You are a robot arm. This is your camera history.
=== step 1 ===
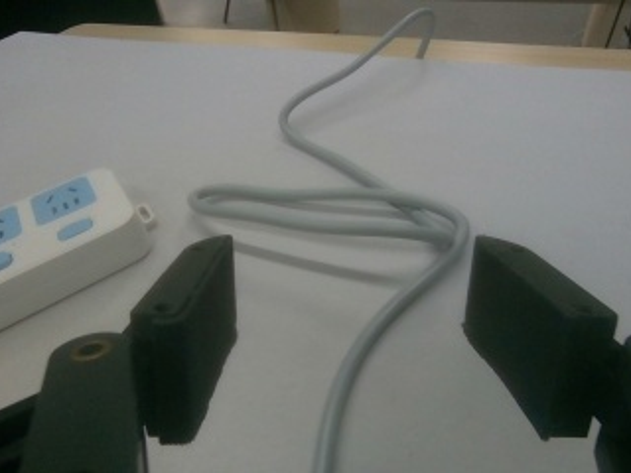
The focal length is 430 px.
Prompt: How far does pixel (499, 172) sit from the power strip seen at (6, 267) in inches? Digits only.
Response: 11.2

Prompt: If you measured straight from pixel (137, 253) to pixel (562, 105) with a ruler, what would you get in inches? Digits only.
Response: 12.3

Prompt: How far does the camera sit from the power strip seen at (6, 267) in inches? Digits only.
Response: 8.5

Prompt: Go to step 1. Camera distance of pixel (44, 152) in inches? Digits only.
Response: 14.0

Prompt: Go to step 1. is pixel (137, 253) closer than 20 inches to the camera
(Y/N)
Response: Y

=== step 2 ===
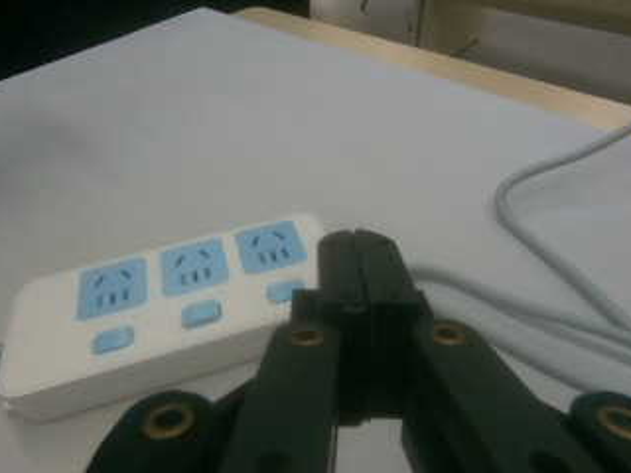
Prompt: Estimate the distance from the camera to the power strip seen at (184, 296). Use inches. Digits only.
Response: 8.4

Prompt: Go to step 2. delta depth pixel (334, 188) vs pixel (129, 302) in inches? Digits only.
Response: 4.1

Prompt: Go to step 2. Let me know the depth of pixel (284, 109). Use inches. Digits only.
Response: 15.6

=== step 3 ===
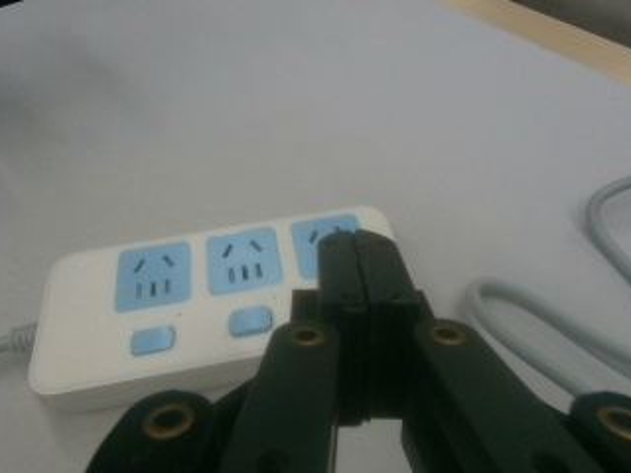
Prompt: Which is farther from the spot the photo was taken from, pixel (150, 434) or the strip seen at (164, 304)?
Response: strip seen at (164, 304)

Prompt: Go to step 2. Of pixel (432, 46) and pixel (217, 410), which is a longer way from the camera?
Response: pixel (432, 46)

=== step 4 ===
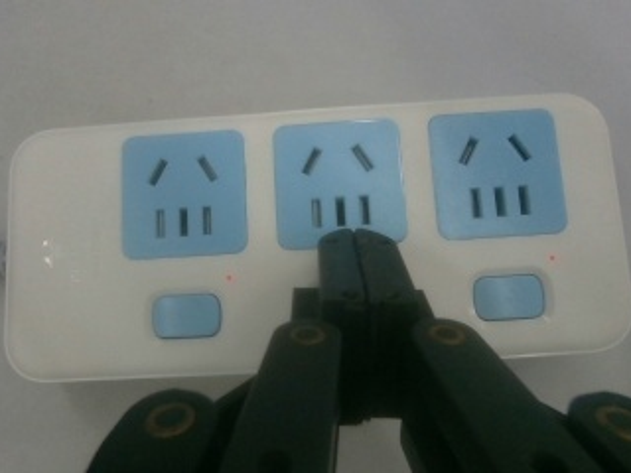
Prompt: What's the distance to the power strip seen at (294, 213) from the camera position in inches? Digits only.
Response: 4.4

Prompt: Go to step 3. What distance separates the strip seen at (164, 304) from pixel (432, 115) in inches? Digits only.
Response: 8.9

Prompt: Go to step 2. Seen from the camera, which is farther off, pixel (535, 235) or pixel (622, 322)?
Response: pixel (535, 235)

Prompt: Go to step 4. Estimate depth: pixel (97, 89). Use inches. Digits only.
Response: 6.0

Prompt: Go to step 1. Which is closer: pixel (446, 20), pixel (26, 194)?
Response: pixel (26, 194)

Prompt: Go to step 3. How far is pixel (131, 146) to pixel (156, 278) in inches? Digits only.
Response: 5.5

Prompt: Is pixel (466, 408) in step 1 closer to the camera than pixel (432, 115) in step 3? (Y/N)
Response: Y

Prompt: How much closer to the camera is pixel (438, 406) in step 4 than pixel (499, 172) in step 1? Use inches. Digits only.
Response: 8.3

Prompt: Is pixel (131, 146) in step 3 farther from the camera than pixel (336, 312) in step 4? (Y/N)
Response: Y

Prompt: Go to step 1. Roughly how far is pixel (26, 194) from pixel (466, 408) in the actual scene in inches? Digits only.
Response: 12.8

